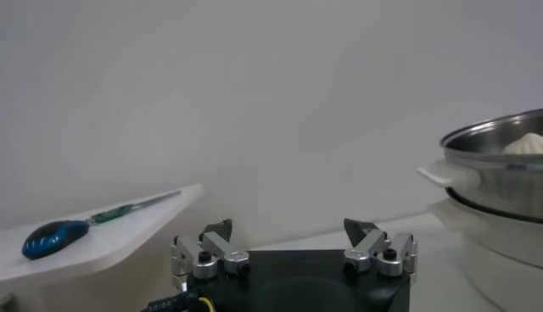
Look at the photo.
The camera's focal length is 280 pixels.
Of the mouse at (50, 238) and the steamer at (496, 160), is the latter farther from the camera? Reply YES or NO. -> NO
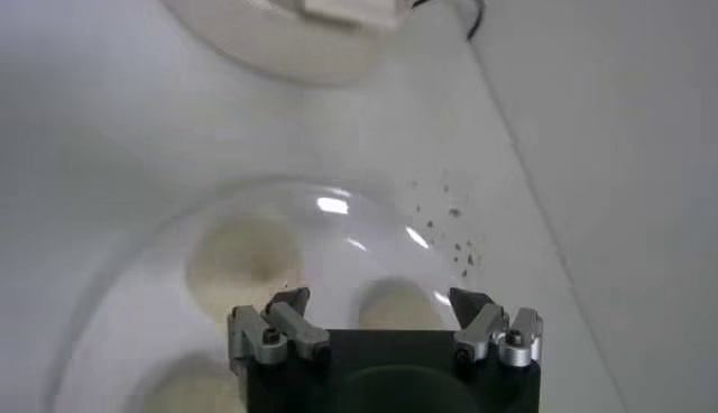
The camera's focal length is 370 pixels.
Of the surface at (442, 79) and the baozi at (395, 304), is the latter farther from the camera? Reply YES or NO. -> NO
